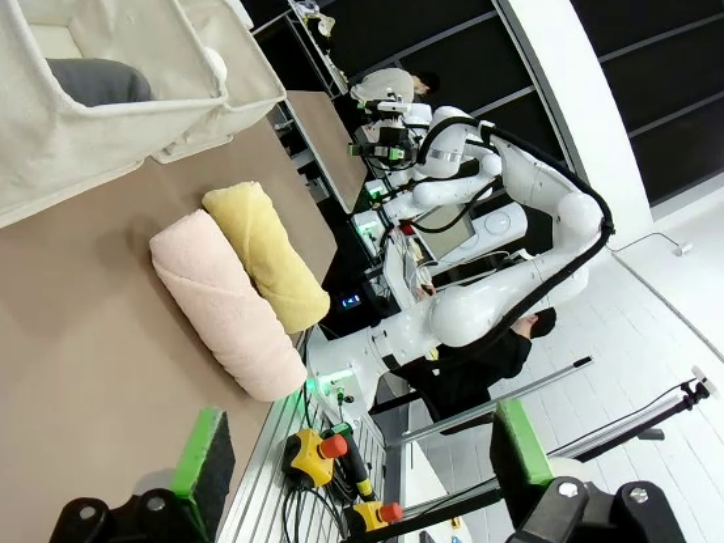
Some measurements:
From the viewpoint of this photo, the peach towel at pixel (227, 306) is 44.4 cm away.
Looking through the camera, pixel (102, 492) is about 27.2 cm away.
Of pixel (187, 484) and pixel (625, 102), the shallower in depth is pixel (187, 484).
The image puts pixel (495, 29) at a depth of 407.1 cm.
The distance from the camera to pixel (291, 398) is 89.7 cm.
